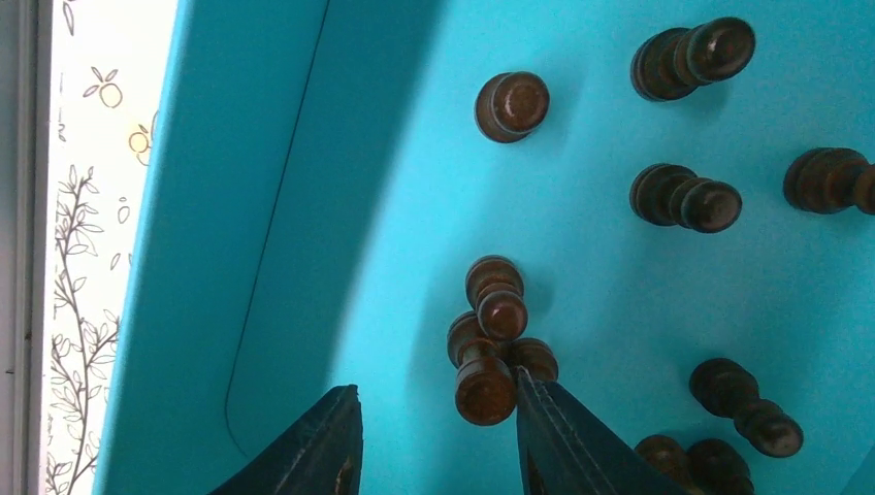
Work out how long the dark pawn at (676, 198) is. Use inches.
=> Around 1.0 inches
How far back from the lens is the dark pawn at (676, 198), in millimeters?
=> Around 97 millimeters
